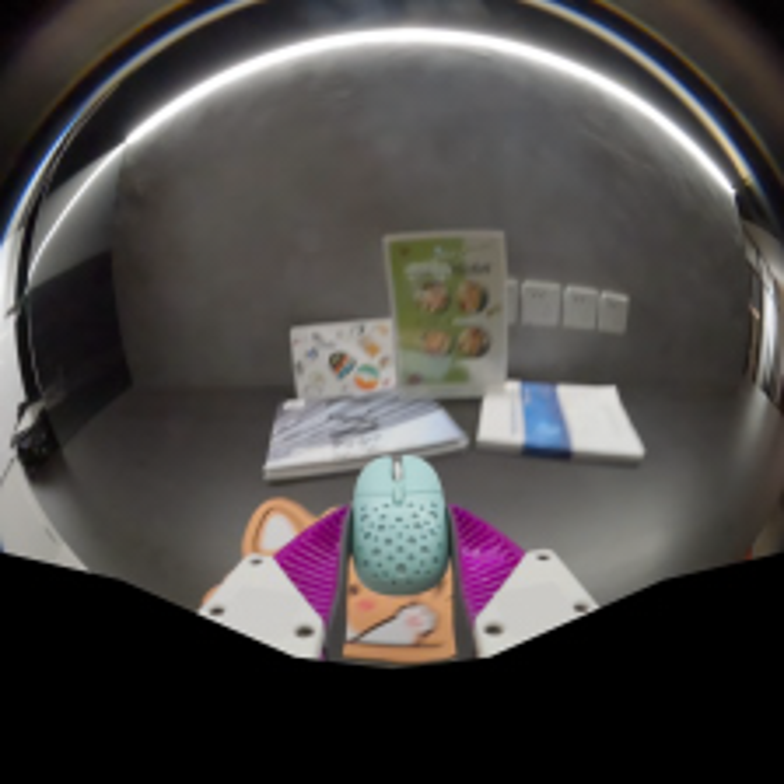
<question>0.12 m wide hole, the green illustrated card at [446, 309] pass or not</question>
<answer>No.</answer>
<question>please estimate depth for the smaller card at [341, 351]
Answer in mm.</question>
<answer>621 mm.</answer>
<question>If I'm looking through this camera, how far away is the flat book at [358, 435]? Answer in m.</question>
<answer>0.49 m.</answer>
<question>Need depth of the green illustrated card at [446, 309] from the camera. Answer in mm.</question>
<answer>532 mm.</answer>
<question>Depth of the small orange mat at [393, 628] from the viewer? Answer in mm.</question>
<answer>210 mm.</answer>
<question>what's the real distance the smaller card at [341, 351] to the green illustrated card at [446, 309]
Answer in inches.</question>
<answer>9 in.</answer>
